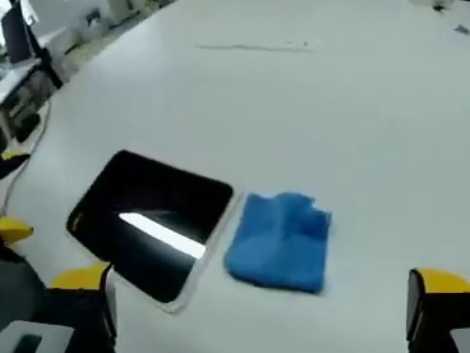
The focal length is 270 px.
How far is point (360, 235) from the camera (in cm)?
24.4
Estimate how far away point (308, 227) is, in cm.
24.6
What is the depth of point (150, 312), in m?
0.230
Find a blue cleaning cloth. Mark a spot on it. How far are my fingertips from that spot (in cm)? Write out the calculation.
Where the fingertips would meet: pixel (271, 261), depth ≈ 12.8 cm
Blue cleaning cloth: pixel (277, 250), depth ≈ 23.3 cm
Ahead = object depth − fingertip depth = 23.3 − 12.8 = 10.5 cm
Right of the fingertips ≈ 1.5 cm
Down from the fingertips ≈ 3.4 cm
Straight-line distance = √(ahead² + right² + down²) = √(10.5² + 1.5² + 3.4²) = 11.1 cm
